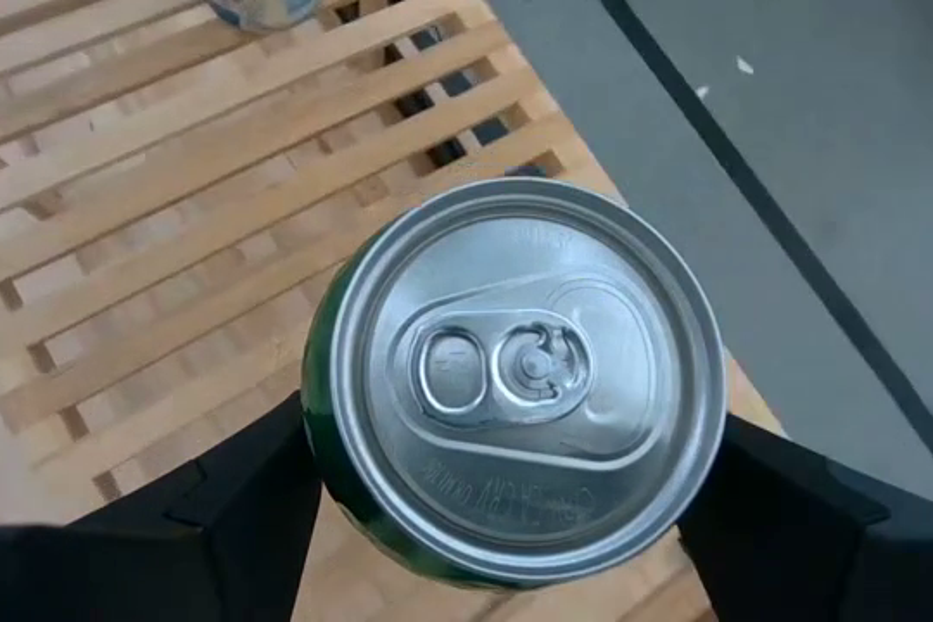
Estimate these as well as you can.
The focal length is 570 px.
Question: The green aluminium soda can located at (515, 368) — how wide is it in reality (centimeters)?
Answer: Close to 6.1 cm.

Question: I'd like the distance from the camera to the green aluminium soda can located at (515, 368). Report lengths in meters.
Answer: Estimated at 0.077 m.

